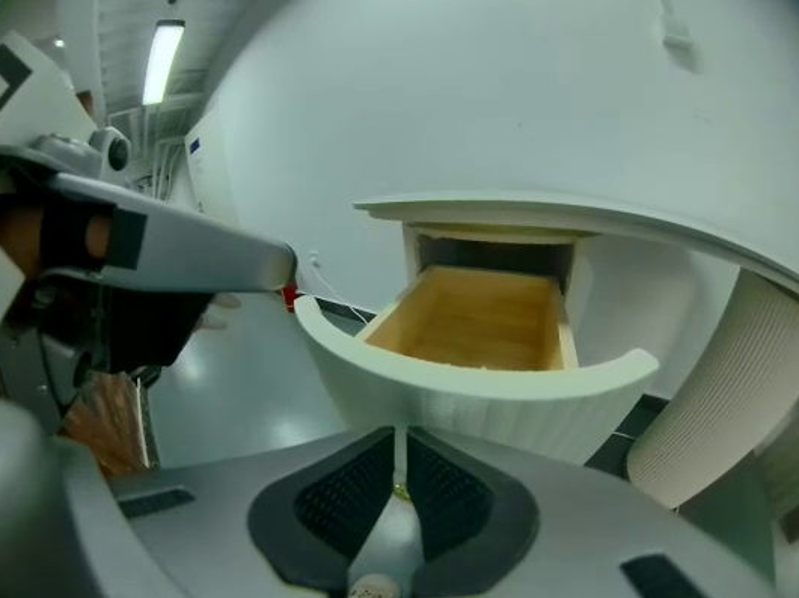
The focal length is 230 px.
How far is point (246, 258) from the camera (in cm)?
7.7
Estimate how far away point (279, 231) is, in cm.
157.9
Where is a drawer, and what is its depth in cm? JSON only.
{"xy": [468, 318], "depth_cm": 43.1}
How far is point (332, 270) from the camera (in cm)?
142.9
